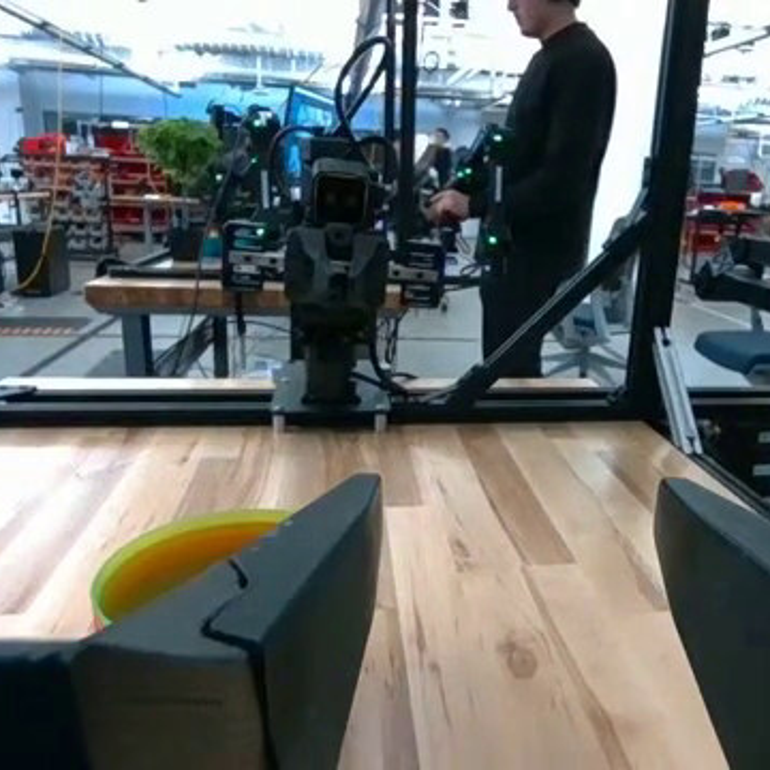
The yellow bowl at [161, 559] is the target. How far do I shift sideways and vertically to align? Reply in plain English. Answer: 155 millimetres to the left and 129 millimetres down to line up with the yellow bowl at [161, 559].
